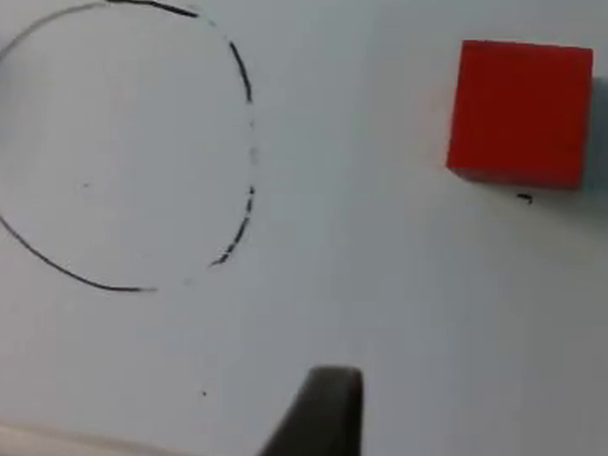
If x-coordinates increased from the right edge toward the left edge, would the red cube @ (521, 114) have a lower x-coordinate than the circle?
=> yes
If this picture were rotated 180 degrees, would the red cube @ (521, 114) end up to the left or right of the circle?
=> left
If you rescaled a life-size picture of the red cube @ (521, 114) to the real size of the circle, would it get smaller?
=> no
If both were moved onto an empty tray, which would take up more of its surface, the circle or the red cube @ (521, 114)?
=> the circle
